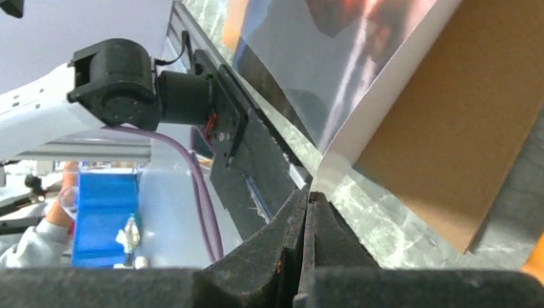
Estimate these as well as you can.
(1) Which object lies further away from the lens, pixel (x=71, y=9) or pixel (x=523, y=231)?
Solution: pixel (x=71, y=9)
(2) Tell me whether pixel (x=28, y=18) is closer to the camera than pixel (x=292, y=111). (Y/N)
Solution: N
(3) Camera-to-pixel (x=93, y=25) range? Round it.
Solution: 0.71 m
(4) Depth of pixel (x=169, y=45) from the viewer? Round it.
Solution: 0.75 m
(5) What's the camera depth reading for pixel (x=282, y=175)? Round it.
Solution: 0.38 m
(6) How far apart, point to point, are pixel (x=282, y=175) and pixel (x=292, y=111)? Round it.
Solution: 0.06 m
